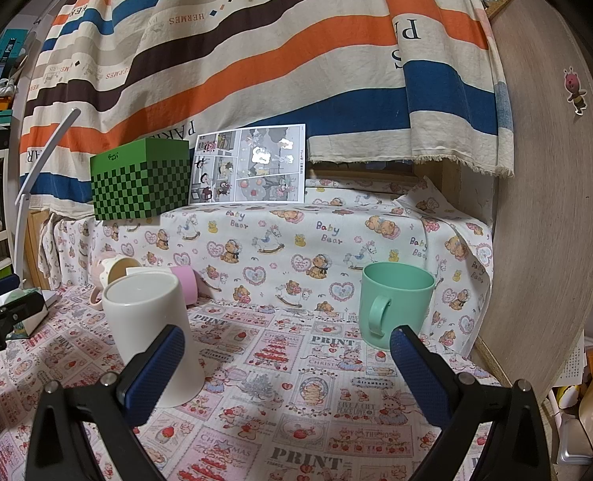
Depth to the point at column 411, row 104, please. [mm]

220mm

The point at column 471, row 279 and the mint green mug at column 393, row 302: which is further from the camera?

the point at column 471, row 279

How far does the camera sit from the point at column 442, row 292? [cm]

30.9cm

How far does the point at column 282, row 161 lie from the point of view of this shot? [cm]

43.0cm

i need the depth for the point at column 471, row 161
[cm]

21.2cm

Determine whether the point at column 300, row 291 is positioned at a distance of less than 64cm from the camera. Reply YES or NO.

YES

